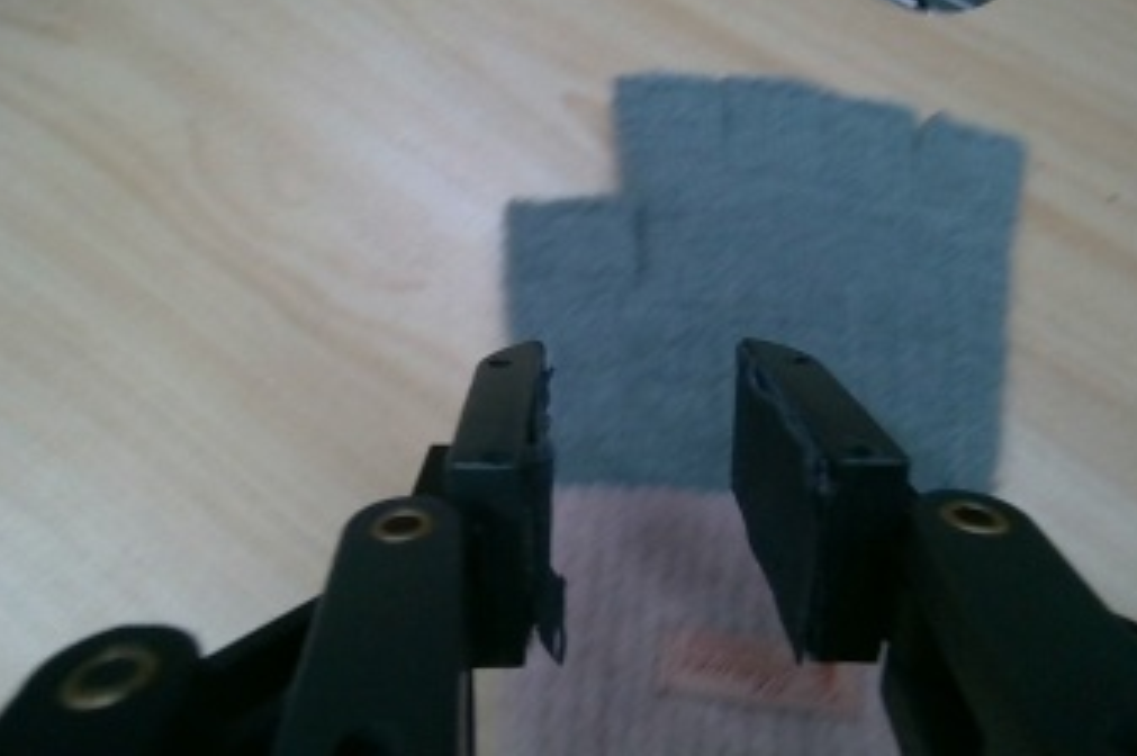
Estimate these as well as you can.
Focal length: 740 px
[INFO] the small tag at pixel (720, 666) → the grey cloth at pixel (804, 224) length: 0.104 m.
[INFO] the small tag len: 0.038 m.
[INFO] the small tag breadth: 0.011 m.
[INFO] foreground pick, the grey cloth at pixel (804, 224) vs the small tag: The small tag.
